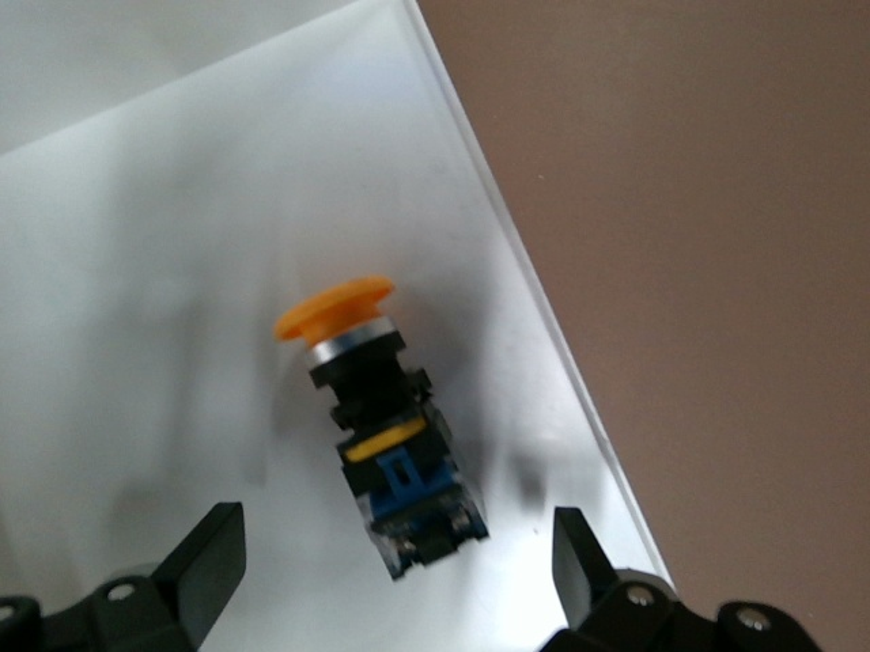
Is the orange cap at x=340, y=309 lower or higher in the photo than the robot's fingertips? Higher.
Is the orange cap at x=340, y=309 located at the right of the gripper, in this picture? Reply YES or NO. NO.
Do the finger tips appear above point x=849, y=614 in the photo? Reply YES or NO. YES.
